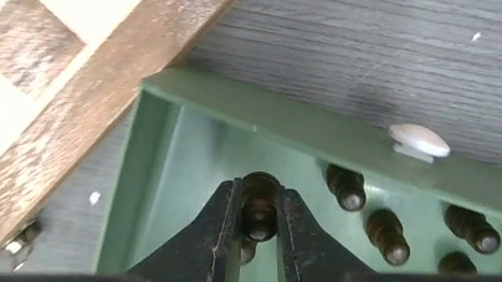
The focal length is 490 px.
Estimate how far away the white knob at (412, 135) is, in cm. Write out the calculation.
True size ~ 2.1 cm
Opposite edges: (389, 128), (450, 149)
Size in the image = sqrt((450 - 389)**2 + (149 - 128)**2) = 65 px
Depth = focal length * true size / size in the image = 490 * 2.1 / 65 = 15.8 cm
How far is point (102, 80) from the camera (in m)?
0.173
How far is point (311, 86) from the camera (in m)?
0.198
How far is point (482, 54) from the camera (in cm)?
19.5
